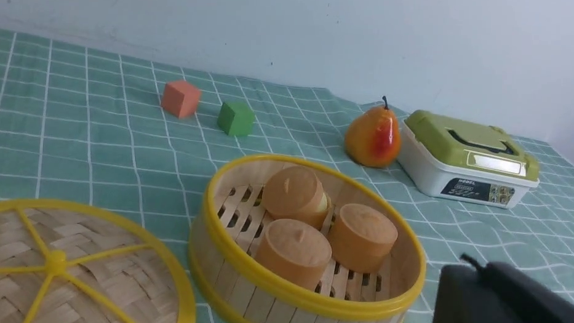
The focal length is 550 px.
1. For this image, determine the depth of the spot at pixel (x=495, y=171). Give it in mm. Use a full sentence.
Along the camera's viewing axis, the spot at pixel (x=495, y=171) is 815 mm out.
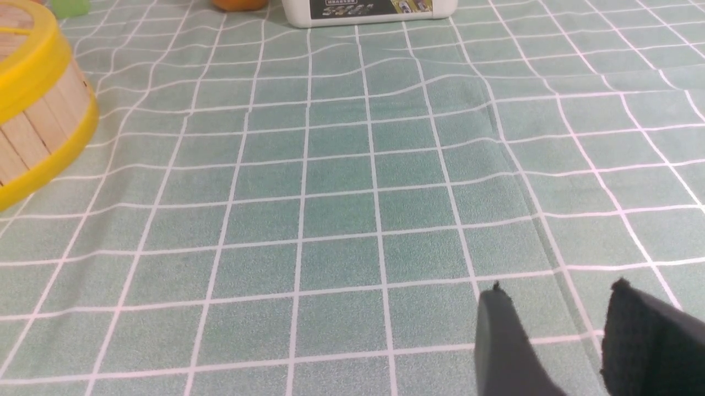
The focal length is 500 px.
2. For this image, determine the depth of the spot at pixel (x=592, y=164). Give it in mm. Use a full sentence.
Along the camera's viewing axis, the spot at pixel (x=592, y=164) is 324 mm out.
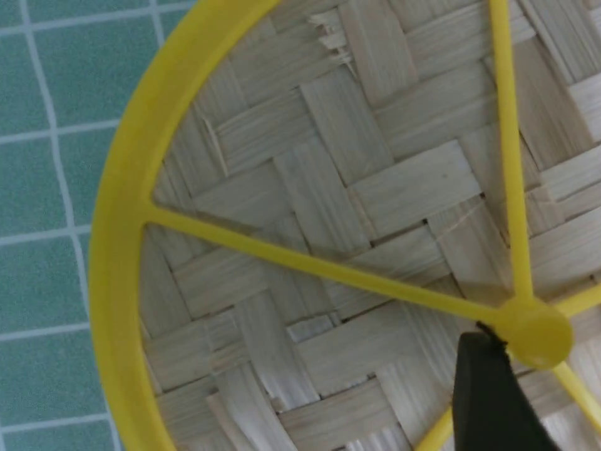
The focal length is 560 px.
3. For this image, determine the depth of the spot at pixel (x=310, y=123). Give it in mm. Use a full sentence.
Along the camera's viewing axis, the spot at pixel (x=310, y=123) is 152 mm out.
